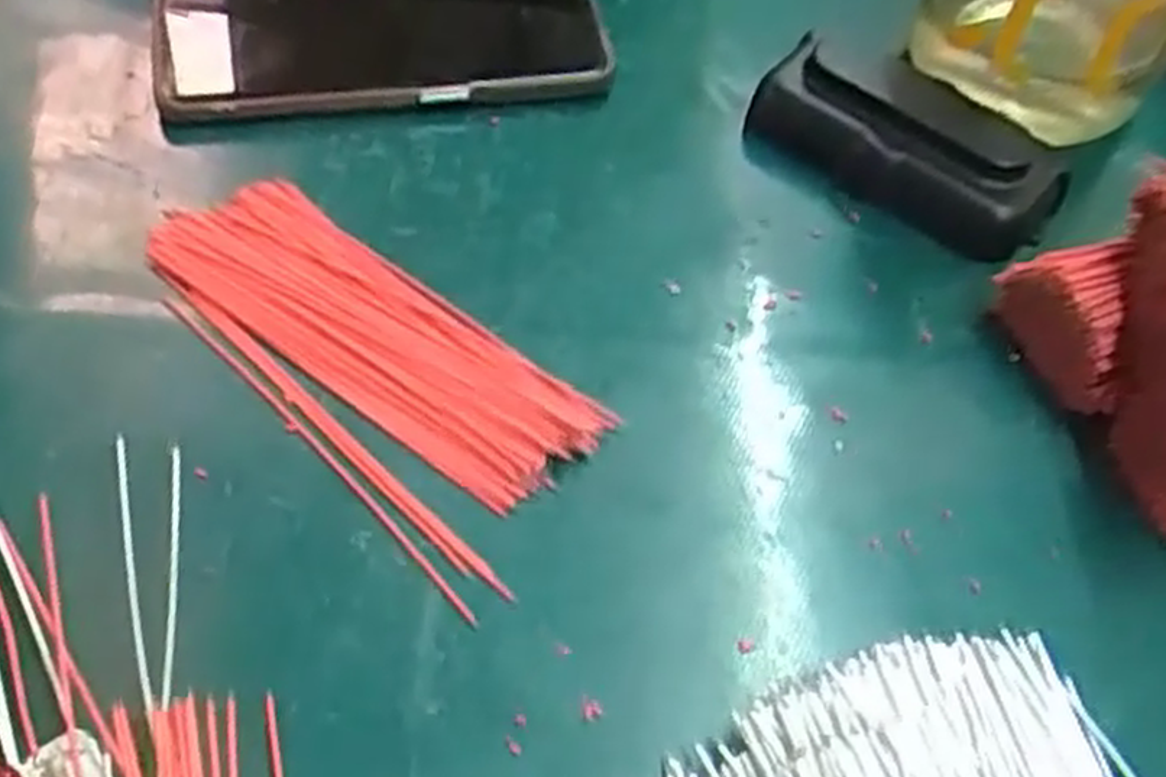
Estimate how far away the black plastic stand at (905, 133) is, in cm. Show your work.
Edge pixels: (772, 68), (1049, 221)
Physical span: about 10.9 cm
Span in pixels = sqrt((1049 - 772)^2 + (221 - 68)^2) = 316 px
Focal length: about 1150 px
Distance = focal length * physical span / span in pixels = 1150 * 10.9 / 316 = 39.7 cm
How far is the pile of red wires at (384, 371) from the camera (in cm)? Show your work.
Edge pixels: (150, 230), (510, 590)
Physical span: about 15.3 cm
Span in pixels = sqrt((510 - 150)^2 + (590 - 230)^2) = 509 px
Distance = focal length * physical span / span in pixels = 1150 * 15.3 / 509 = 34.6 cm
